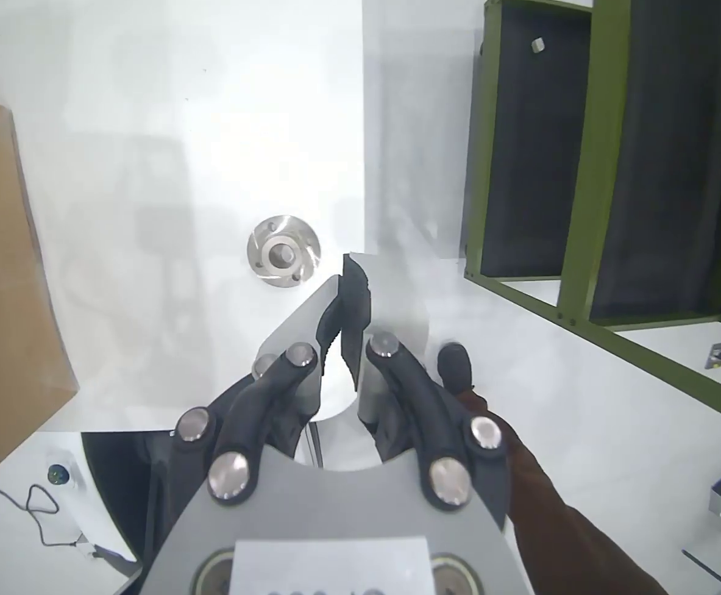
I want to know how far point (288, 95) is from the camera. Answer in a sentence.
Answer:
The depth of point (288, 95) is 0.192 m.
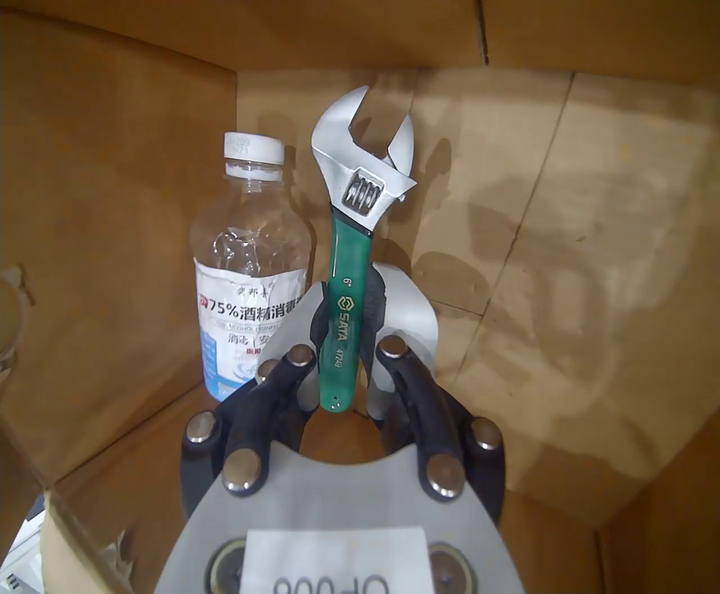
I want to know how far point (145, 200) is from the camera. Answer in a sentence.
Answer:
The depth of point (145, 200) is 0.130 m.
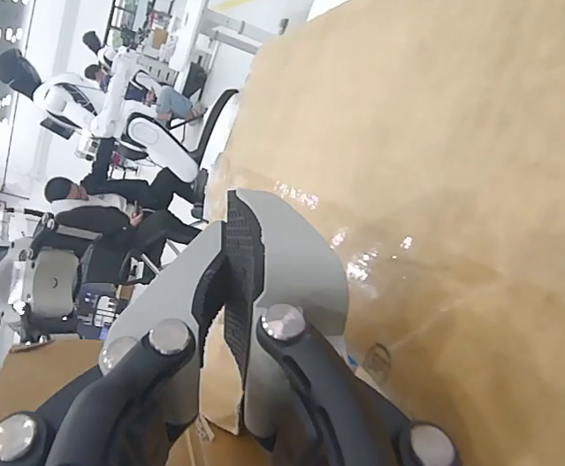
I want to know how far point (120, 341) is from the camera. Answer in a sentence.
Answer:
The depth of point (120, 341) is 0.083 m.
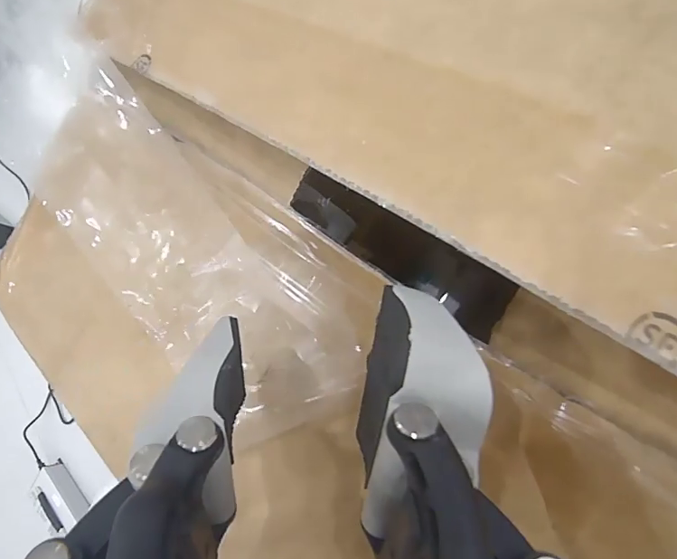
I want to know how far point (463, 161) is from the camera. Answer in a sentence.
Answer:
The depth of point (463, 161) is 0.109 m.
